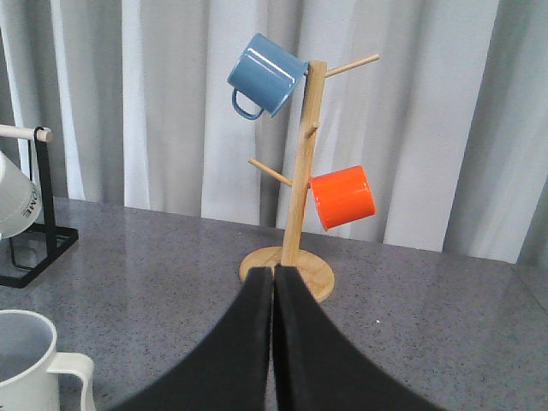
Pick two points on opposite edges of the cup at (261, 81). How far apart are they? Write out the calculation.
Physical span ≈ 6.7 cm
Edges: (236, 65), (287, 97)
Span in pixels = √((287 - 236)² + (97 - 65)²) = 60 px
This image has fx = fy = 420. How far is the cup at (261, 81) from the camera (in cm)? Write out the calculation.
Depth = focal length · physical span / span in pixels = 420 · 6.7 / 60 = 46.9 cm
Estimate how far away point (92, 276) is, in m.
0.54
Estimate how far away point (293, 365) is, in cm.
6.9
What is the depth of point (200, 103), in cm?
68.6
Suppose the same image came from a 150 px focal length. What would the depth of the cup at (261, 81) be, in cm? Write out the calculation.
Depth = focal length · physical span / span in pixels = 150 · 6.7 / 60 = 16.8 cm
